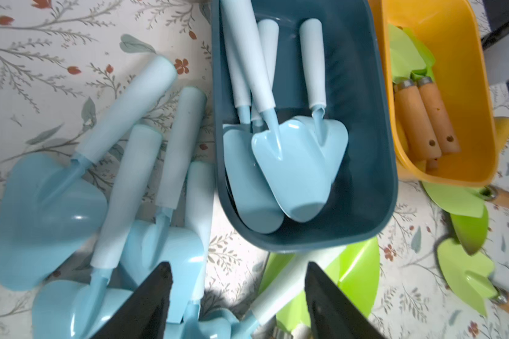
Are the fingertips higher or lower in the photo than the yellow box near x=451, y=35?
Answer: lower
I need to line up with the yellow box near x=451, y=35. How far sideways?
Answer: 29.4 cm right
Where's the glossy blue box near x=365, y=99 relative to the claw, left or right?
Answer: right
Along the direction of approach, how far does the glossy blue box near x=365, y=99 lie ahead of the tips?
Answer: 15.0 cm
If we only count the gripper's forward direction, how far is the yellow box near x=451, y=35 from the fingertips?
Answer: 25.7 cm
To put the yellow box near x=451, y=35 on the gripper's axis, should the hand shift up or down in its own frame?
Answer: up
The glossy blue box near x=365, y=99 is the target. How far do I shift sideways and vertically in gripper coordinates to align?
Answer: 13.3 cm right, 4.1 cm up
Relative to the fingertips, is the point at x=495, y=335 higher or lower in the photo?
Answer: lower
